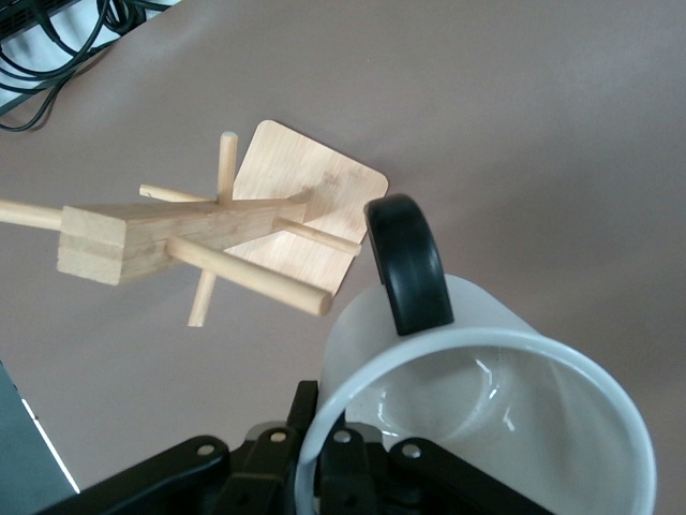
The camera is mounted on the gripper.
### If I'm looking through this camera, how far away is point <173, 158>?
roughly 49.0cm

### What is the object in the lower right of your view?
A white mug with a black handle

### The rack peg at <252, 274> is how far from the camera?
roughly 16.4cm

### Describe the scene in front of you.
My black gripper is at the rim of a white mug with a black handle. Beyond it, a light wooden mug rack with several pegs and a square base is on a plain greyish-brown surface. Some black cables are bunched up in the top left corner.

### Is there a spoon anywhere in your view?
No, there is no spoon in view.

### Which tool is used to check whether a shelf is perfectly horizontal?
A spirit level

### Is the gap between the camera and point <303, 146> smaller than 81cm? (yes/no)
yes

